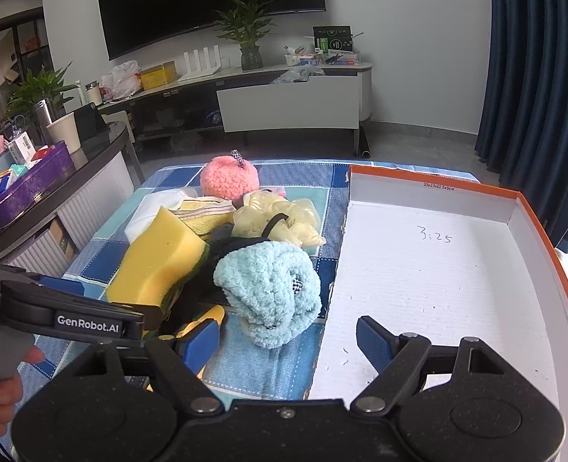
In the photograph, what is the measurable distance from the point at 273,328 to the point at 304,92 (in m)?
1.06

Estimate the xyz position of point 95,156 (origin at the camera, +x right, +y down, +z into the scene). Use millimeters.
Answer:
(-408, -170, 501)

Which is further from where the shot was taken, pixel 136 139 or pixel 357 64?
pixel 136 139

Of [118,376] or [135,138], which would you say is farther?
[135,138]

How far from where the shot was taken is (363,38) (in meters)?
1.19

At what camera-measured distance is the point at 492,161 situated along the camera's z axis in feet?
3.62

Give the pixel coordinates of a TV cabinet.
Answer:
(285,101)

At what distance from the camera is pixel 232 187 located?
0.33m

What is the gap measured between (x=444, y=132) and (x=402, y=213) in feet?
4.89

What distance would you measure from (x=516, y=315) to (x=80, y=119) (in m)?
0.98

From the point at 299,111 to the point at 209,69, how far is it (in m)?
0.69

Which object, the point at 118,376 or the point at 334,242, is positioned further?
the point at 334,242

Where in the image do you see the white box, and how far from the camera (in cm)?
(437, 276), 23.3 cm

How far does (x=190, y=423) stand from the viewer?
0.05 meters

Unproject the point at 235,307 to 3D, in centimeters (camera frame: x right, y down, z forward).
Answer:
(-3.0, 4.7, 17.1)

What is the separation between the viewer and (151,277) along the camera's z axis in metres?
0.19

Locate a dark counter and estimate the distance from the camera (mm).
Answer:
(62, 191), 425 mm

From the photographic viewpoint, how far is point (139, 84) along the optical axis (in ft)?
4.34

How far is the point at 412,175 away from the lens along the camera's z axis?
0.972ft

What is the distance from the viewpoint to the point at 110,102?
131.2cm
